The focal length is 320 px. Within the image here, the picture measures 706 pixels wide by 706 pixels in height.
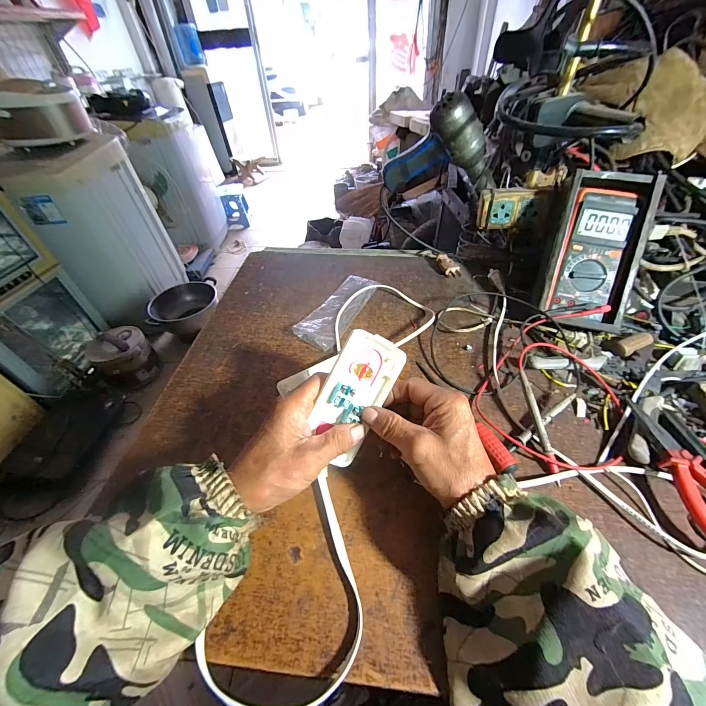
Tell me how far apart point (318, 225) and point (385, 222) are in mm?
447

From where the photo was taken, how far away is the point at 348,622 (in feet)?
0.823

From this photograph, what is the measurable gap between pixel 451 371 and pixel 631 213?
0.320 meters

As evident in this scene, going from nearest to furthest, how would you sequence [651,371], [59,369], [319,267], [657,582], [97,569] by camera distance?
[97,569]
[657,582]
[651,371]
[319,267]
[59,369]

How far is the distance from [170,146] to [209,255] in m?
0.619

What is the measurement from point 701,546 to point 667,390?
18.9 centimetres

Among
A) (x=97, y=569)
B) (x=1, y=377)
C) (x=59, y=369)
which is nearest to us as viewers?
(x=97, y=569)

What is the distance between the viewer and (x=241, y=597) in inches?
10.34

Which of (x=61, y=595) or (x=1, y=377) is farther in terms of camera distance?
(x=1, y=377)

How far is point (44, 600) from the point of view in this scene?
0.668 feet

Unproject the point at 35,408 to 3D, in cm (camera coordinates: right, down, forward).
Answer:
(-118.4, 20.8, 118.6)

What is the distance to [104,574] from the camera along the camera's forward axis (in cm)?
20.4

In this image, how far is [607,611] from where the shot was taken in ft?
0.607

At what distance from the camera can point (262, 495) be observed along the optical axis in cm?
24.5

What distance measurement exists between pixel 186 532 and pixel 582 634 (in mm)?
255

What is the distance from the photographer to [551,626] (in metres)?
0.193

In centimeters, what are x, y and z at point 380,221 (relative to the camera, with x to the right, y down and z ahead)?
(17.2, -82.8, 200.3)

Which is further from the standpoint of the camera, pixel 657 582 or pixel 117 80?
pixel 117 80

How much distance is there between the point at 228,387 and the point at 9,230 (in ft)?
4.450

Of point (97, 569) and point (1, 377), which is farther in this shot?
point (1, 377)

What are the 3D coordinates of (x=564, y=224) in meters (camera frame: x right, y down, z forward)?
(0.291, -0.177, 0.438)

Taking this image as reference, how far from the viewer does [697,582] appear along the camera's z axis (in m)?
0.269

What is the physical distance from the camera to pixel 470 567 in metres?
0.222
